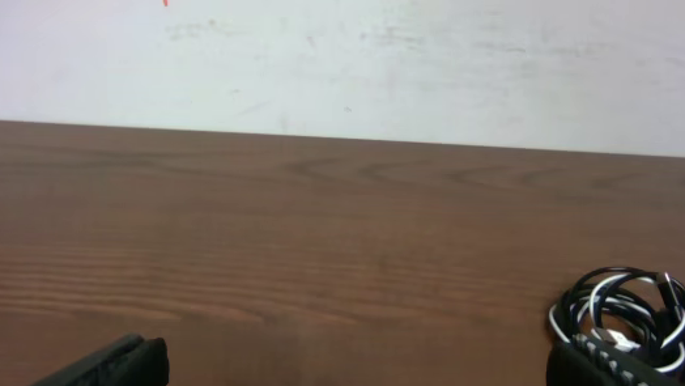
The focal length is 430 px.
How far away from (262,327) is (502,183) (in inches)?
13.97

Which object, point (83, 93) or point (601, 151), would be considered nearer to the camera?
point (83, 93)

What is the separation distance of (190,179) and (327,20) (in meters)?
0.26

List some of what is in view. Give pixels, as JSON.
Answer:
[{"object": "cables", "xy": [626, 319]}]

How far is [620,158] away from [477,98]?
0.791 ft

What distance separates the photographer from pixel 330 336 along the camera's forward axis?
0.993 feet

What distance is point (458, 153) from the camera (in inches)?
23.46

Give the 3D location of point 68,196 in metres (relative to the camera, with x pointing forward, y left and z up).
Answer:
(0.444, 0.280, -0.004)

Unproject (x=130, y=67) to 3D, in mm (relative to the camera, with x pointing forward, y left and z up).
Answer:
(567, 275, 162)

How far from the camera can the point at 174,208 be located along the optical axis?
435mm

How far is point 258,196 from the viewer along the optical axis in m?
0.46

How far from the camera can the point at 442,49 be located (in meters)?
0.56

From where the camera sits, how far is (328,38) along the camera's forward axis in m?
0.55

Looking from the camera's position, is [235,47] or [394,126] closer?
[235,47]

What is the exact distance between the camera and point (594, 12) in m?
0.54

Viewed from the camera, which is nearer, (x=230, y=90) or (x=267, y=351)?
(x=267, y=351)

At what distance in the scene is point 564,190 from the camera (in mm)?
520

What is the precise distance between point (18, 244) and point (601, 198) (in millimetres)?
614
